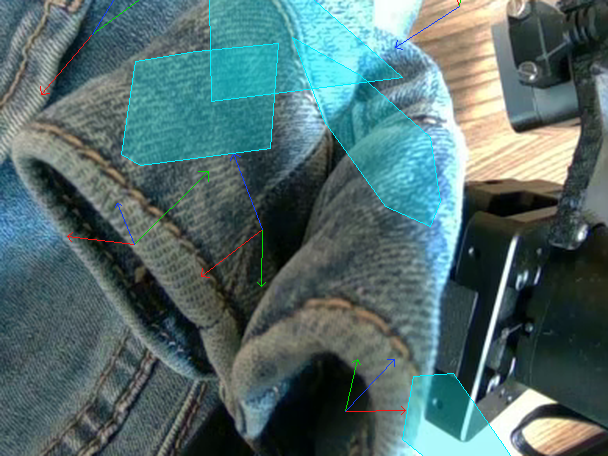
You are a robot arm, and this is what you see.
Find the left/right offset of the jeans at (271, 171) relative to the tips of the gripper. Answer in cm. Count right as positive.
-0.5
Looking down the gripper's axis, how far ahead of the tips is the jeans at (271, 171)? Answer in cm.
2.8
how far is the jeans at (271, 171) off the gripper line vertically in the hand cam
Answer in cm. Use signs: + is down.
-3.5
